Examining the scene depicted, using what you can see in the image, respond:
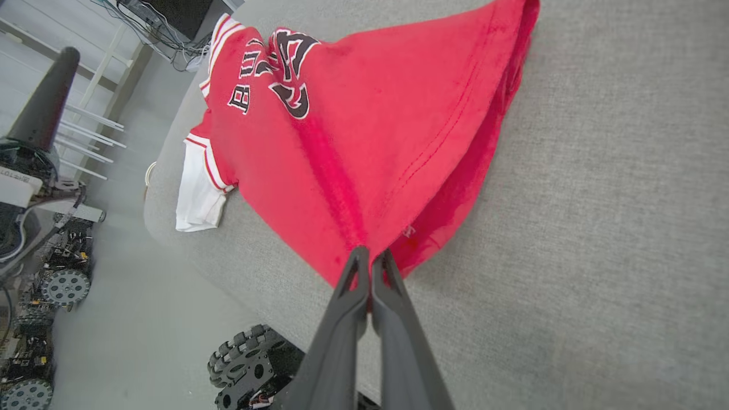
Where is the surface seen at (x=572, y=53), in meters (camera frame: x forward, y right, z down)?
(0.154, 0.121, -0.087)

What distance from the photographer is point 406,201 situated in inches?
5.35

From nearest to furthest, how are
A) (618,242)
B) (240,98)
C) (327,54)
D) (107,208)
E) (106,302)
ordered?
1. (618,242)
2. (327,54)
3. (240,98)
4. (106,302)
5. (107,208)

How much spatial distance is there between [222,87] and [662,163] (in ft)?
1.14

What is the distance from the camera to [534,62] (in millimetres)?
164

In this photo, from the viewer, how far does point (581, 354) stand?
0.12 metres

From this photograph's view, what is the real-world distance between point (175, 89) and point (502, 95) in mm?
2147

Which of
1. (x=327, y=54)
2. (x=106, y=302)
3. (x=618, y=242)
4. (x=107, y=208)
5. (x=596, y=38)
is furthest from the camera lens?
(x=107, y=208)

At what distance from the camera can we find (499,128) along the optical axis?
159mm

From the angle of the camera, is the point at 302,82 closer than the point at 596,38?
No

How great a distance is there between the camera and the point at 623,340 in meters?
0.11

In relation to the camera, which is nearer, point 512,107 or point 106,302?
point 512,107

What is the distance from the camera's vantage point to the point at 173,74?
182.6cm

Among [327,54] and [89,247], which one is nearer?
[327,54]

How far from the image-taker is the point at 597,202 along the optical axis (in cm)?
12.8

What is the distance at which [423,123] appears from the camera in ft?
0.52

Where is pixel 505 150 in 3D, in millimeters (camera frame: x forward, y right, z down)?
(157, 81, -31)

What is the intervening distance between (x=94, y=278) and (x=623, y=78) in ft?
8.56

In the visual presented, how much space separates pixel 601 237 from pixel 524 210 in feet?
0.11

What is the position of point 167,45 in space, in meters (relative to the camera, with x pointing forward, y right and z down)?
(1.538, -1.097, -0.904)

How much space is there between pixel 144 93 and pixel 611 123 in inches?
106.20

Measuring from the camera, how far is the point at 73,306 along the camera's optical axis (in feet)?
6.08

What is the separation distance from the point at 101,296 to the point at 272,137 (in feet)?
7.19
